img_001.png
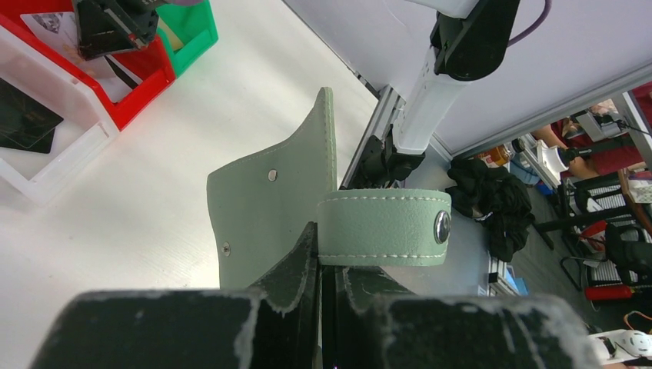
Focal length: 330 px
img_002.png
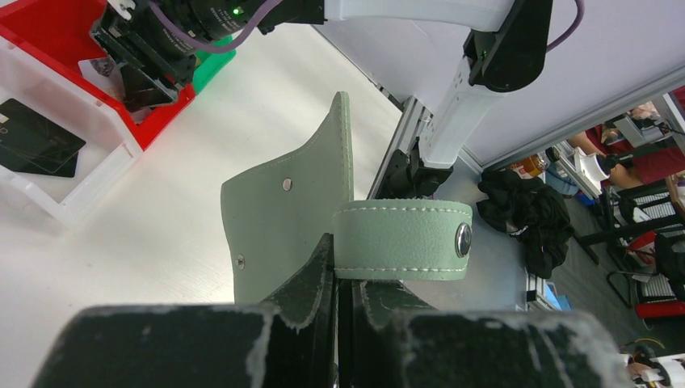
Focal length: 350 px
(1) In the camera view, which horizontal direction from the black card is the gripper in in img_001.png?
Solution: right
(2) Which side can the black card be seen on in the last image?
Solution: left
